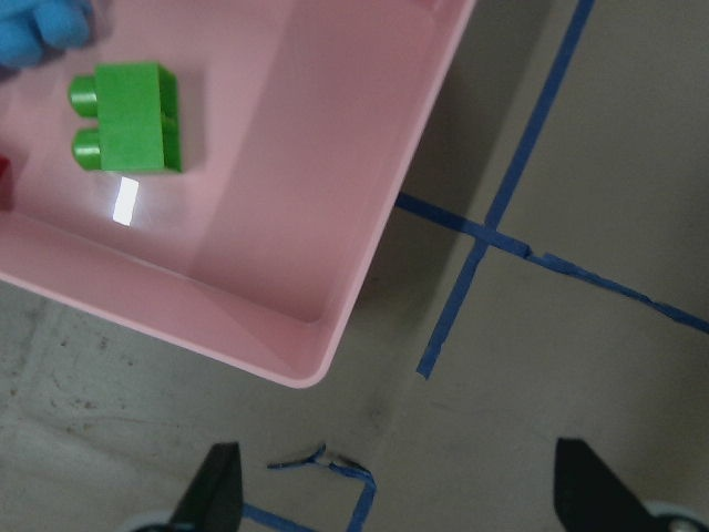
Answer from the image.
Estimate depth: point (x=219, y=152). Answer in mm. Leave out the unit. 358
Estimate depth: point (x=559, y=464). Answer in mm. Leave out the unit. 141
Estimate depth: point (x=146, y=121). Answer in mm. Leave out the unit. 326
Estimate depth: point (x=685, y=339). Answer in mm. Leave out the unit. 387
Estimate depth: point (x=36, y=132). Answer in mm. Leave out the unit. 353
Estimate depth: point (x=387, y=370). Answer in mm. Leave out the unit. 387
